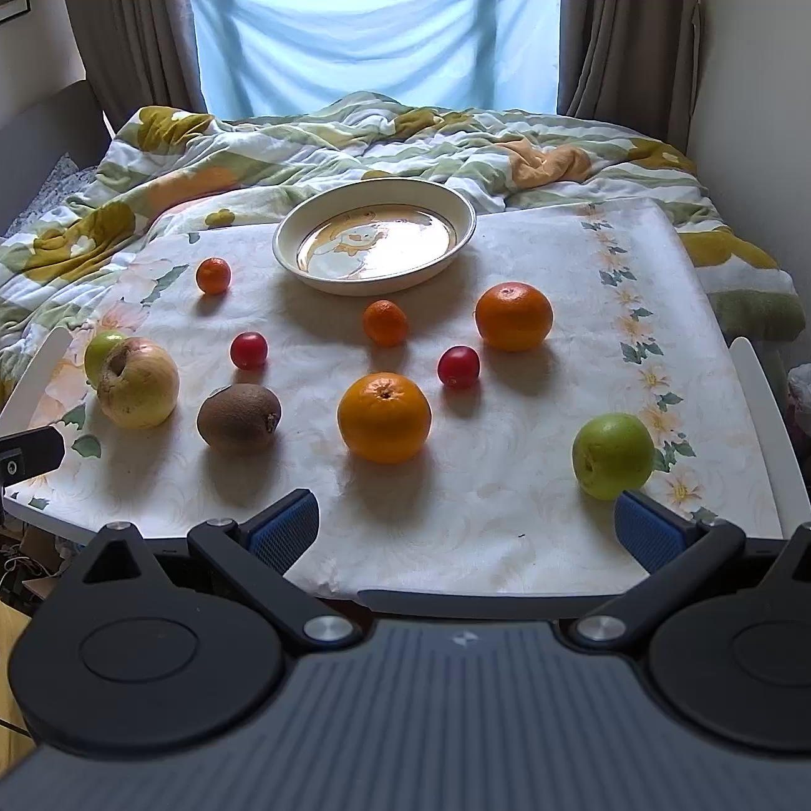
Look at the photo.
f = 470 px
Between the green apple at pixel column 614, row 448 and the orange at pixel column 385, row 418, the distance is 13.3 centimetres.
To grasp the orange at pixel column 385, row 418, the gripper must open about 5.7 centimetres.
Given the orange at pixel column 385, row 418 and the bowl at pixel column 378, row 234, the farther one from the lens is the bowl.
